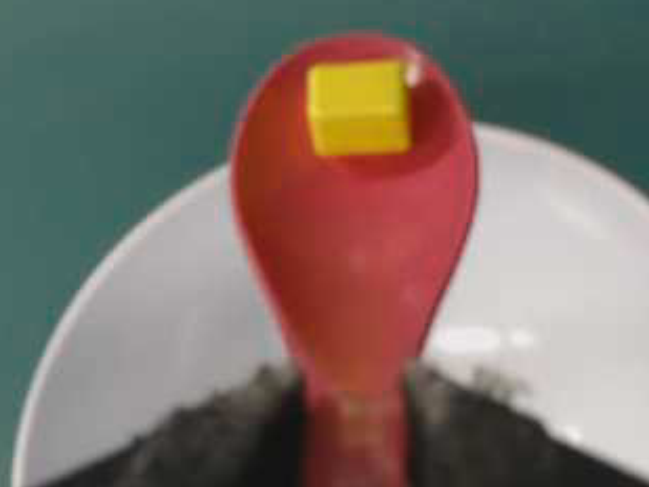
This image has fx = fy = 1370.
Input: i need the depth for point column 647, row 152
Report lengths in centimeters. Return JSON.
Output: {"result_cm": 35.0}
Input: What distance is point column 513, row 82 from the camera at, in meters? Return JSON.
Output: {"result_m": 0.366}
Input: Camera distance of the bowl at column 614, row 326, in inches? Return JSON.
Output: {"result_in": 11.1}
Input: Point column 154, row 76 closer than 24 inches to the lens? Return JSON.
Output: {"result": true}
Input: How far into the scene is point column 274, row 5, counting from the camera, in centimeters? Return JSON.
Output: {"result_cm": 39.2}
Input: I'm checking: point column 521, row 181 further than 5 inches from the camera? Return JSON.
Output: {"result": true}
